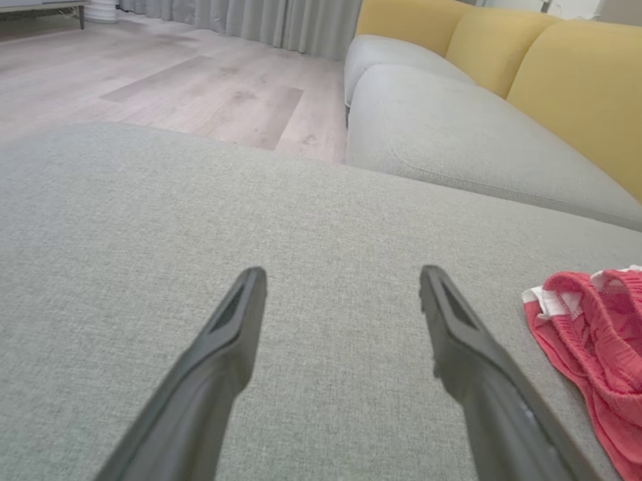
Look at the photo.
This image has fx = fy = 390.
**Need depth of the spot at (81, 426) from the camera.**
17.5 cm.

**Depth reading at the spot at (387, 269)?**
29.3 cm.

**Need depth of the spot at (369, 45) from the camera.**
203.4 cm.

**How far back from the lens is the spot at (285, 95)?**
213.9 cm.

**depth from camera for the spot at (290, 430)**
18.6 cm.

**which is deeper the spot at (93, 147) or the spot at (290, 62)**
The spot at (290, 62).

**How distant is the spot at (285, 95) from the spot at (81, 426)?**
215.5 cm.

**Give an estimate of the distance between the spot at (290, 62) and the spot at (290, 430).**
317.0 cm.

